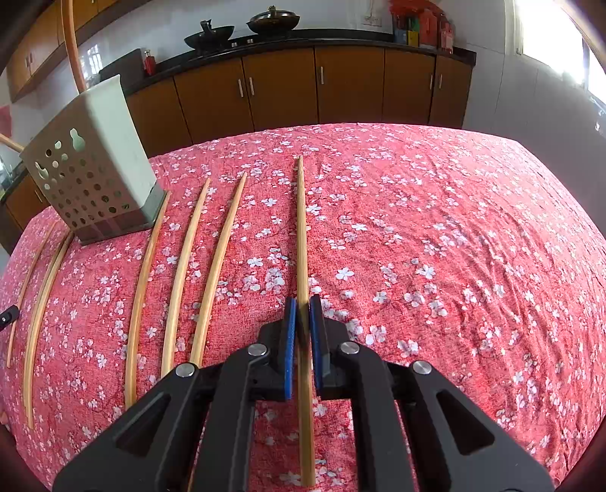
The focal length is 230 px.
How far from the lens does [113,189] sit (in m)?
0.150

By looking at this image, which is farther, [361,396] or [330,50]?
[330,50]

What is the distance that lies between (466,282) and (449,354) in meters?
0.054

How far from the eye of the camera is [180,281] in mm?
142

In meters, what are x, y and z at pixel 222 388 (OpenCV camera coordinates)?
(-0.023, 0.041, 0.055)

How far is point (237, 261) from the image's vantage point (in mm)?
156

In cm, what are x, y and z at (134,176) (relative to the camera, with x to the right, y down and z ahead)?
(-14.8, -6.1, 16.1)

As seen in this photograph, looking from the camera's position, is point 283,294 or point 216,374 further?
point 283,294

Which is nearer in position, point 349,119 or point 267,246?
point 267,246

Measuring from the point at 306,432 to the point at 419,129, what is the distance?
0.393 meters

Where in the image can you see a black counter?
[303,38]

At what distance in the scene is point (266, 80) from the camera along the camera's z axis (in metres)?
1.009

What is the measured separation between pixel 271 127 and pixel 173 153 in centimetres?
109.0

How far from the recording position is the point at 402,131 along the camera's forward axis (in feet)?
0.962

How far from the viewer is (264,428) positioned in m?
0.088

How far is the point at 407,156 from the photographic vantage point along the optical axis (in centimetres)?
24.2

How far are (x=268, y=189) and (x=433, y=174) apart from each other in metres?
0.175

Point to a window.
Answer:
(548,41)

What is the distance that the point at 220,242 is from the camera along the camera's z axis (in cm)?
16.2
